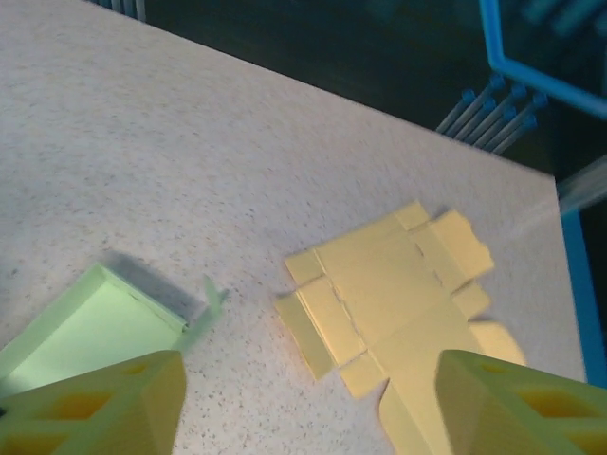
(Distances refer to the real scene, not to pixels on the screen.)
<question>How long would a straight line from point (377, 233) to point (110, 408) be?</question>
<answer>46.4 cm.</answer>
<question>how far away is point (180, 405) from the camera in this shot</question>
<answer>9.3 cm.</answer>
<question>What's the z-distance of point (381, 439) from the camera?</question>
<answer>39.7 cm.</answer>
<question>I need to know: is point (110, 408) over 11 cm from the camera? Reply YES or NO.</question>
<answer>NO.</answer>
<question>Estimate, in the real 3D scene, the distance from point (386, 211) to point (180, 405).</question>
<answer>46.7 cm.</answer>
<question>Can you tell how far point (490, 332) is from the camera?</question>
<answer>47.5 cm.</answer>
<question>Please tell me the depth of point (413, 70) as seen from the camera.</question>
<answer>54.1 cm.</answer>
